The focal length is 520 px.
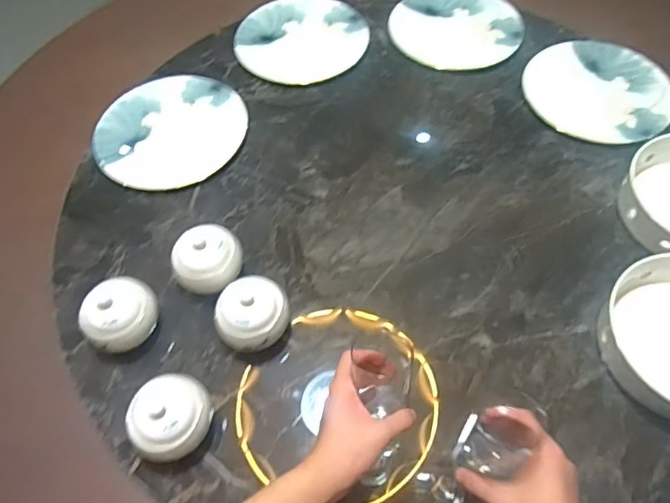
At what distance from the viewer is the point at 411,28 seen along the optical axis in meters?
1.137

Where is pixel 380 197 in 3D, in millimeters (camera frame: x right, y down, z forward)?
(80, -95, 905)

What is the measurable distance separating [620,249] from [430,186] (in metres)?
0.322

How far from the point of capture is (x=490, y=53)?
1.088 m

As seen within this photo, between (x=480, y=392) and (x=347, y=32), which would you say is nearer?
(x=480, y=392)

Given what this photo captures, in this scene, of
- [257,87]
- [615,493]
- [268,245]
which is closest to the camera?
[615,493]

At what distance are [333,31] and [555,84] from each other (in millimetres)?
476

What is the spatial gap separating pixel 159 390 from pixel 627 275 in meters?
0.662

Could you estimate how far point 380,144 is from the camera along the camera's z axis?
3.136 ft

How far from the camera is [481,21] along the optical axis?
1128 mm

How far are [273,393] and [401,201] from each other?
390mm

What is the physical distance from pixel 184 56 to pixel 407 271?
0.679 m

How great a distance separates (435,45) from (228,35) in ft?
1.530

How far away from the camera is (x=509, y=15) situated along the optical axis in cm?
112.6

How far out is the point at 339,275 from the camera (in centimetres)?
82.6

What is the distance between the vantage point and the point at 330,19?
3.707ft

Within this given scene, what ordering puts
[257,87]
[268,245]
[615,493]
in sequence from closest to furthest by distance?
[615,493]
[268,245]
[257,87]

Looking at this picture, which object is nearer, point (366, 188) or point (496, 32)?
point (366, 188)

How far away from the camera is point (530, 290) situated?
2.646ft

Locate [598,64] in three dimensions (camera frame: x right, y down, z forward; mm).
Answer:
(534, -380, 1050)

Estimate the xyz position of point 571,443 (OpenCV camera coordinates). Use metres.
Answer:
(0.314, 0.254, 0.685)

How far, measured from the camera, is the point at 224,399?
0.733 meters

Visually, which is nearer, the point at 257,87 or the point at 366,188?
the point at 366,188
